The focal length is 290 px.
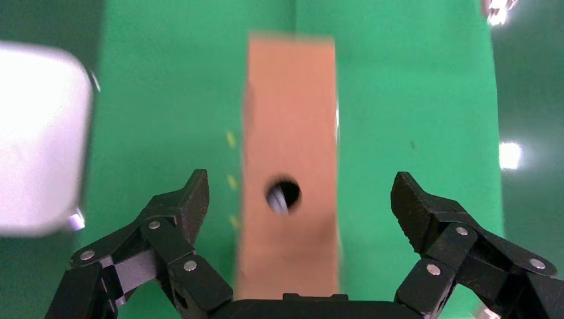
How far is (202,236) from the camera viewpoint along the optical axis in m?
0.384

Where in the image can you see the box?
[290,165]

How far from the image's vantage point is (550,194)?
44.5 centimetres

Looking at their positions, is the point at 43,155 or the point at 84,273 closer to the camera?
the point at 84,273

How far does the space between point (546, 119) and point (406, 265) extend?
330 mm

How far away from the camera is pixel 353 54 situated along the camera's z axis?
0.439 metres

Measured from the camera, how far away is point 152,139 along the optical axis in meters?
0.391

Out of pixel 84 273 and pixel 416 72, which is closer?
pixel 84 273

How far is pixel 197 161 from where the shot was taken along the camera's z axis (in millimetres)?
393

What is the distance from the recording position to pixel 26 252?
377 mm

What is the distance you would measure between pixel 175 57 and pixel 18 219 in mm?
294

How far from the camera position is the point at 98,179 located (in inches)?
14.91

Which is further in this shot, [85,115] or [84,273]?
[85,115]

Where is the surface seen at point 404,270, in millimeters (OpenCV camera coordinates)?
(168, 150, 404)

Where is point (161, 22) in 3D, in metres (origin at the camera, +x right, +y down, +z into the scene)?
(-0.174, -0.199, 0.409)

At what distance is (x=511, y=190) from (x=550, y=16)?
0.298 meters

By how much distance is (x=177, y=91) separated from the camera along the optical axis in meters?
0.400

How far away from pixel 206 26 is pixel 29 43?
9.57 inches
